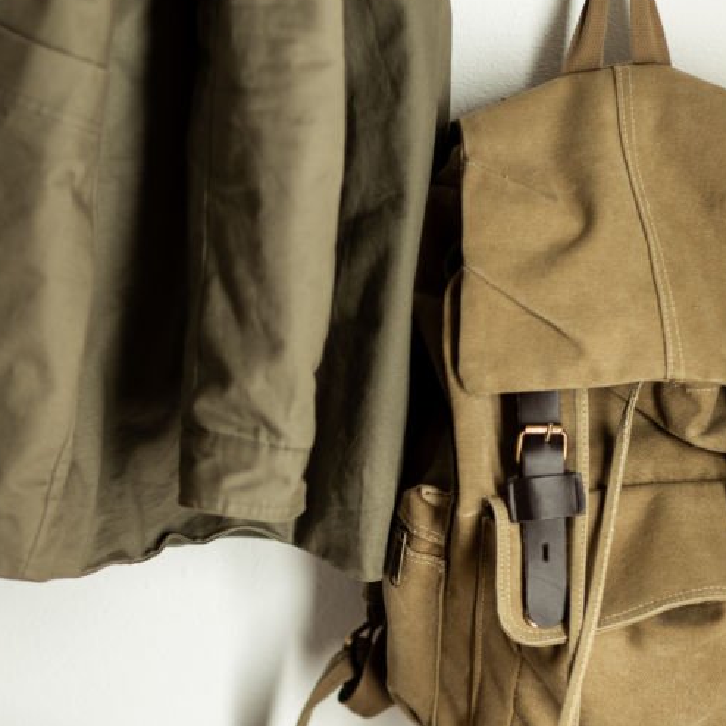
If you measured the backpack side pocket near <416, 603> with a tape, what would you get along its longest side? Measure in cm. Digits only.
16
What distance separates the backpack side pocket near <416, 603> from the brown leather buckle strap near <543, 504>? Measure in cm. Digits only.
12
